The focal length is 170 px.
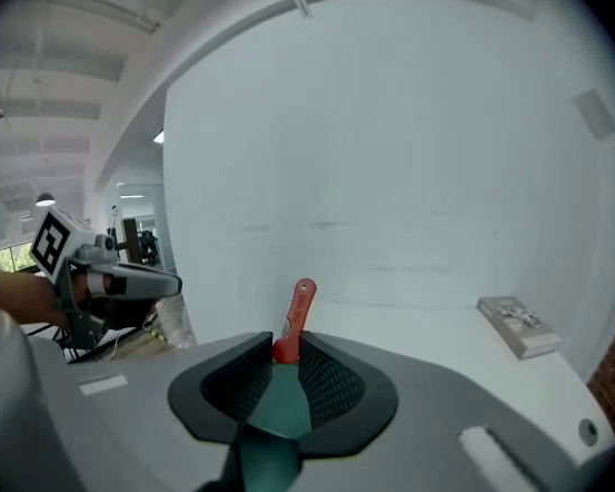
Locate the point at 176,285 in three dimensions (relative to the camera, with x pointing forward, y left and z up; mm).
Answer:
(156, 149, -45)

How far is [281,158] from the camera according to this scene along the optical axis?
56.5cm

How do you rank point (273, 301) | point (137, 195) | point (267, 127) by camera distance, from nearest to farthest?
point (267, 127) < point (273, 301) < point (137, 195)

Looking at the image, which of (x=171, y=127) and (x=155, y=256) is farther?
(x=155, y=256)

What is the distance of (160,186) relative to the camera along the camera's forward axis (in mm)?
3125

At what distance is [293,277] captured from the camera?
64.0 centimetres

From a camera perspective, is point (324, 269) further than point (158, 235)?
No

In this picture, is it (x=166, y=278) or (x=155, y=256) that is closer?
(x=166, y=278)

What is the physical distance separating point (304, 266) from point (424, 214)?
17.11 inches

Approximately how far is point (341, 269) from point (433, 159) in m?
0.456

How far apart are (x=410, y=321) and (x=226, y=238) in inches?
32.09

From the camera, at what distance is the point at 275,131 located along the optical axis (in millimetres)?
550

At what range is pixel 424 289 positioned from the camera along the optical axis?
494mm

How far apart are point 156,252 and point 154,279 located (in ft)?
16.706

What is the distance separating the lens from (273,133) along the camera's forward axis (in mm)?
553

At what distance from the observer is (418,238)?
479 mm

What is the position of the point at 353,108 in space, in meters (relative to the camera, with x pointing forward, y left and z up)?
(0.458, -0.156, 0.444)

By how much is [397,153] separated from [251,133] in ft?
1.746

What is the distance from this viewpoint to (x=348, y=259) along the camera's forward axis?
561mm

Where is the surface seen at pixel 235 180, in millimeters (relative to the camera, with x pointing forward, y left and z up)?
(640, 298, 276)

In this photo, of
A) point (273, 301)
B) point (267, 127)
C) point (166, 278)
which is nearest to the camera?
point (166, 278)

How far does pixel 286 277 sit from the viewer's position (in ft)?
2.129

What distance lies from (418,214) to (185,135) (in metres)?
1.137
